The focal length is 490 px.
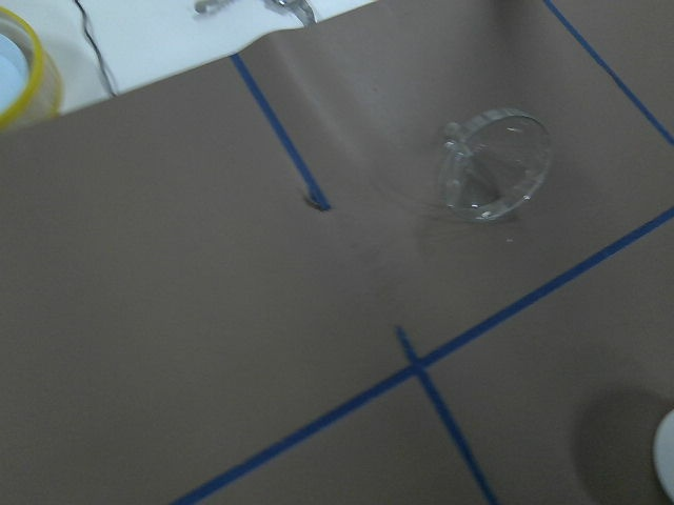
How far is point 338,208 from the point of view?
1.393 feet

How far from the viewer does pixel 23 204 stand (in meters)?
0.375

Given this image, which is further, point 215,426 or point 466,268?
point 466,268

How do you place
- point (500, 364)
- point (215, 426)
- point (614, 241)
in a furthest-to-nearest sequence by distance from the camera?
point (614, 241) → point (500, 364) → point (215, 426)

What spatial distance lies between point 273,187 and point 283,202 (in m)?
0.016

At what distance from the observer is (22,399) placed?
1.113 ft

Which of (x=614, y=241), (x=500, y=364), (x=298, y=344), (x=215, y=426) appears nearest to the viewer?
(x=215, y=426)

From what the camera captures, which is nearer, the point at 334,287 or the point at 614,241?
the point at 334,287

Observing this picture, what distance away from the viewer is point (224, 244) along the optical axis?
1.302 ft

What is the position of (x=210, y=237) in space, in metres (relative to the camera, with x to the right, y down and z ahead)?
(-0.103, -0.014, 0.396)

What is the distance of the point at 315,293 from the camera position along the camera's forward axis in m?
0.400

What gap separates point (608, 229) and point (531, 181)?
0.291 ft

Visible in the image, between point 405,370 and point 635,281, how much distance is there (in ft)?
0.809

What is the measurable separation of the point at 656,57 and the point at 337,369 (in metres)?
0.495

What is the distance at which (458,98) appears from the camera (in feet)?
1.572

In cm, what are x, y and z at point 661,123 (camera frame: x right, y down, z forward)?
(34.7, -14.0, 52.0)

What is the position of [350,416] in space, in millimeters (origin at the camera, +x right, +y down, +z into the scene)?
(10, 125, 379)

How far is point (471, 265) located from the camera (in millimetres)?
434

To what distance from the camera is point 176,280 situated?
1.252 ft

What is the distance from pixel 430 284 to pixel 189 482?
24.2cm

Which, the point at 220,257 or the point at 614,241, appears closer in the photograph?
the point at 220,257

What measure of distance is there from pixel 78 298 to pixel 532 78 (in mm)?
470

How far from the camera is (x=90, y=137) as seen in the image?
401mm
